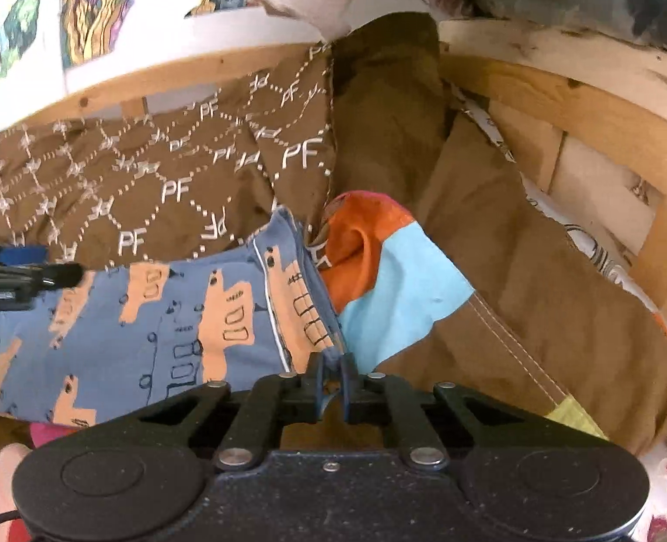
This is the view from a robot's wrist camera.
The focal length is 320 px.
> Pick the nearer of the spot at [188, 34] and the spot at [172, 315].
the spot at [172, 315]
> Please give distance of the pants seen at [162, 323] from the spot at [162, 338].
around 0.015 meters
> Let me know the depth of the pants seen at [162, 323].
around 0.213 meters
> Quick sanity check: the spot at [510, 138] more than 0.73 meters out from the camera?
no
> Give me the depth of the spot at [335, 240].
around 0.205 meters
